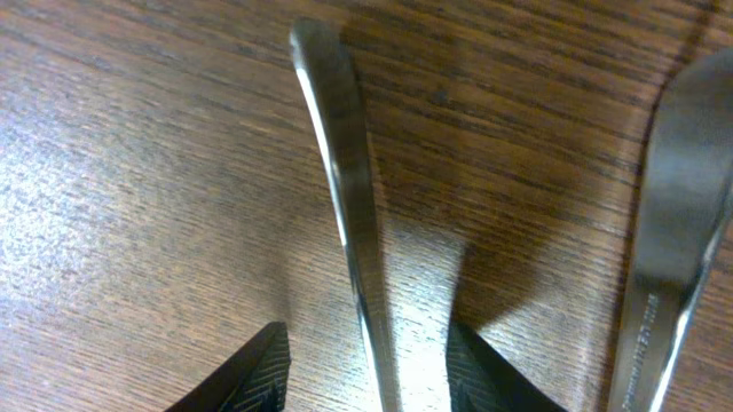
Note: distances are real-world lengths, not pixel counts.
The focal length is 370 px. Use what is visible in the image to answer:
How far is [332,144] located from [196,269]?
0.054 m

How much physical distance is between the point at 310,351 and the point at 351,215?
0.147 feet

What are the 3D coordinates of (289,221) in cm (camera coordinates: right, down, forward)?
(-1.8, 0.4, 9.3)

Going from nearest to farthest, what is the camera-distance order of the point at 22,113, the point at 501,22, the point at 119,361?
1. the point at 501,22
2. the point at 22,113
3. the point at 119,361

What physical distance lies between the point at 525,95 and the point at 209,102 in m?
0.070

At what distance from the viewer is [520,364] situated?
9.7cm

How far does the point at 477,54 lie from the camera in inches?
2.95

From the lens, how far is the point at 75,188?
0.098 m

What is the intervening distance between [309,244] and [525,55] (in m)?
0.064

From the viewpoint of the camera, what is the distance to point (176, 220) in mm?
97

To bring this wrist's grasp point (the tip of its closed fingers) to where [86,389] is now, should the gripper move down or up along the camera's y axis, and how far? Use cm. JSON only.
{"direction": "down", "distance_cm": 2.7}

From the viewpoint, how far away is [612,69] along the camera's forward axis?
0.239ft

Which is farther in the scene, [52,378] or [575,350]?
[52,378]

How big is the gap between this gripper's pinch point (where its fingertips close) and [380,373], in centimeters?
1.5

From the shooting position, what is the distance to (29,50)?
0.288 feet

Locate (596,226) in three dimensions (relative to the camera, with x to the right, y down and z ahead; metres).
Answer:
(0.052, 0.005, 0.083)

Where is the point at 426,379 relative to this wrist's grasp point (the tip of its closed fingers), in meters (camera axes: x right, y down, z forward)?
(0.018, 0.014, 0.008)

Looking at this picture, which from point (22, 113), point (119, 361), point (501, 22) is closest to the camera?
point (501, 22)

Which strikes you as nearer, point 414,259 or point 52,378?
point 414,259

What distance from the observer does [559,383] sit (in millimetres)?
98

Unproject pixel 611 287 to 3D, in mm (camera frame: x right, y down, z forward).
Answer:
(59, 20, 87)

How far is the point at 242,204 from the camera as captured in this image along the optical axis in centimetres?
9.3

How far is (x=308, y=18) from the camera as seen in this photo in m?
0.077

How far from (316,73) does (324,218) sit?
3.4 centimetres

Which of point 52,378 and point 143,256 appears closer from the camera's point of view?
point 143,256

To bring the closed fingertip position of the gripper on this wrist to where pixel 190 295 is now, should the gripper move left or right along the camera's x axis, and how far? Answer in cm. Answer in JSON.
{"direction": "left", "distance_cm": 4.9}

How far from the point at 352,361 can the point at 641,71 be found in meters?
0.096
